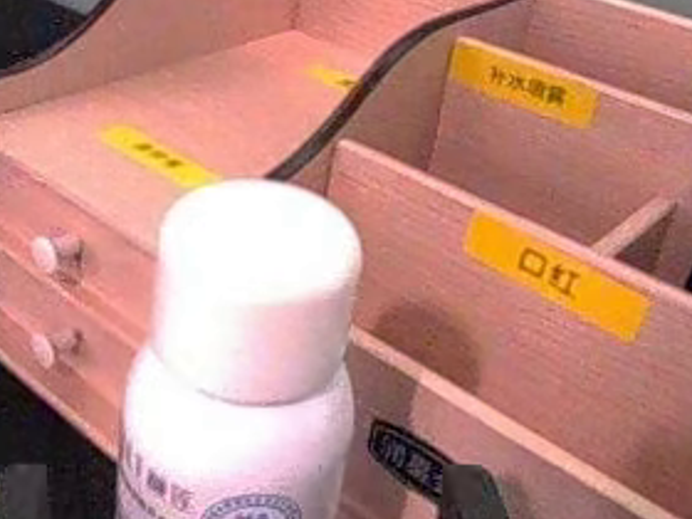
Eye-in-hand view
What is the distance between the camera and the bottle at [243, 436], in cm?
16.8 centimeters

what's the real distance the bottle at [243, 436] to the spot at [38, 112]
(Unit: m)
0.201 meters

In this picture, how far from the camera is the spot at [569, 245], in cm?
26.2 centimeters

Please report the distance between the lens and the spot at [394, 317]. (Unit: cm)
30.5 centimeters

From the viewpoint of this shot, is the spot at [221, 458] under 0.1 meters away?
no

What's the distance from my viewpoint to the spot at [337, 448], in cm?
18.1 centimeters

